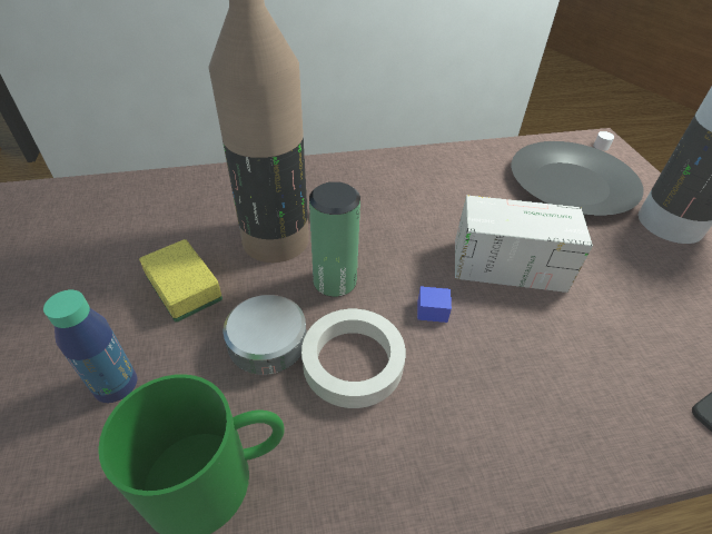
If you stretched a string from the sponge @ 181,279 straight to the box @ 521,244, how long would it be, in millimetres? 386
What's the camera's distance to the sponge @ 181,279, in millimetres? 535
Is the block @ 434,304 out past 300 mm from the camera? Yes
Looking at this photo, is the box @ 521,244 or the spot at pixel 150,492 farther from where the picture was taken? box @ 521,244
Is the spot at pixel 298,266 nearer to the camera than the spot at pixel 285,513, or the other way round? spot at pixel 285,513
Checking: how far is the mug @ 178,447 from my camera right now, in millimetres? 430
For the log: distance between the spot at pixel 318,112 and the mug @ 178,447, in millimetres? 799
